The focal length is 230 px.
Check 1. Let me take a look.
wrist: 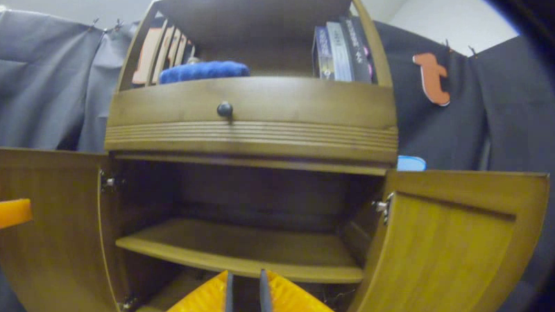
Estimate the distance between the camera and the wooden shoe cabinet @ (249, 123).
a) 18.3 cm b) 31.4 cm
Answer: b
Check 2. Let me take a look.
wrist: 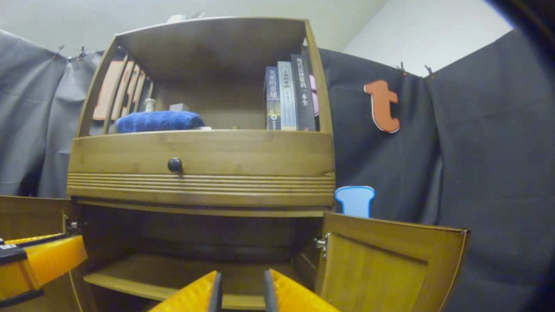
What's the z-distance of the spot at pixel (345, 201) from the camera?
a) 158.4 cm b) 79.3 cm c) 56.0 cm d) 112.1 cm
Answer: b
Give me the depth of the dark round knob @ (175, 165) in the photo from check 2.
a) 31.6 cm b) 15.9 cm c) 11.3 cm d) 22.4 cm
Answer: a
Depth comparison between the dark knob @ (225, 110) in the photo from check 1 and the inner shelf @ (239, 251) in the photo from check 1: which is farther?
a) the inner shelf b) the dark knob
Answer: a
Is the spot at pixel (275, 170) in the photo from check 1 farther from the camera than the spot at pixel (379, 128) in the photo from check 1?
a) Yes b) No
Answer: a
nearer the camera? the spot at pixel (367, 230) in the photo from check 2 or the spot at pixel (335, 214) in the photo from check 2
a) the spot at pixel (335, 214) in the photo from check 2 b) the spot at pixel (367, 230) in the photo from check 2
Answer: b
